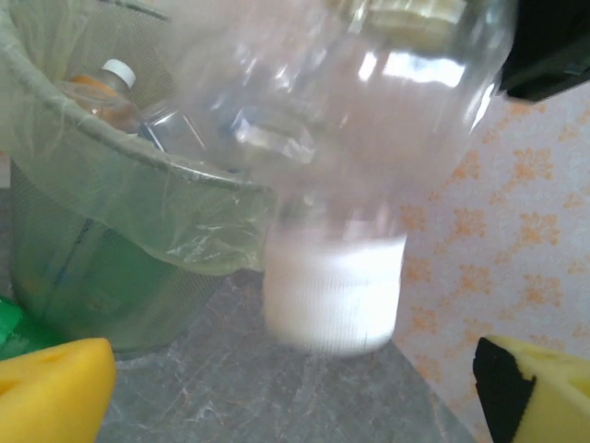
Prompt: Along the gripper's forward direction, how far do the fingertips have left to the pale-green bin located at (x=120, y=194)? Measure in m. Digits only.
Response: 0.132

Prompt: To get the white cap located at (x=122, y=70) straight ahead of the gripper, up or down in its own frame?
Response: up

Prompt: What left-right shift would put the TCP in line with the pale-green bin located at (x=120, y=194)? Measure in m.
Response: left by 0.106

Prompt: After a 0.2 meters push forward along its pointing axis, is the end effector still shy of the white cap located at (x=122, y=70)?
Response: yes

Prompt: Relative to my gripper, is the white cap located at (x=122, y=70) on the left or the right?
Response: left

